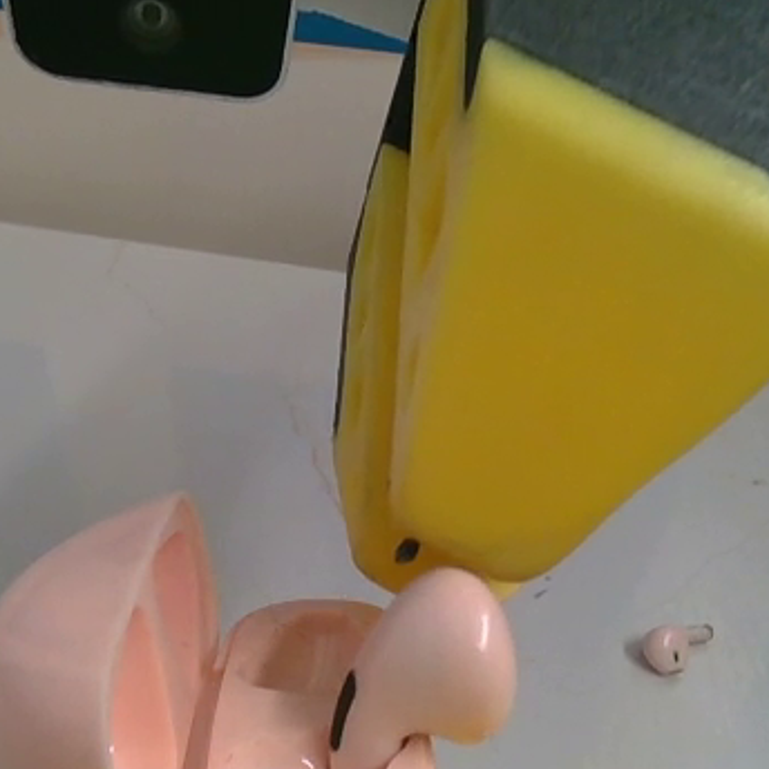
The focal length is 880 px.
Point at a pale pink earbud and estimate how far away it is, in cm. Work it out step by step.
Location: (432, 671)
Edges: (334, 721), (507, 628)
Size in pixels = sqrt((507 - 334)^2 + (721 - 628)^2) = 196 px
Real size: about 1.7 cm
Distance = focal length * real size / size in pixels = 880 * 1.7 / 196 = 7.6 cm
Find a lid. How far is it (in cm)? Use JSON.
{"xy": [95, 653], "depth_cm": 6.4}
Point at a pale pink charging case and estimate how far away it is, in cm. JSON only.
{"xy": [99, 743], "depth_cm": 5.9}
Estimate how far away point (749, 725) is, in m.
0.284
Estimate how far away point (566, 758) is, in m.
0.268
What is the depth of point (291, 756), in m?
0.076
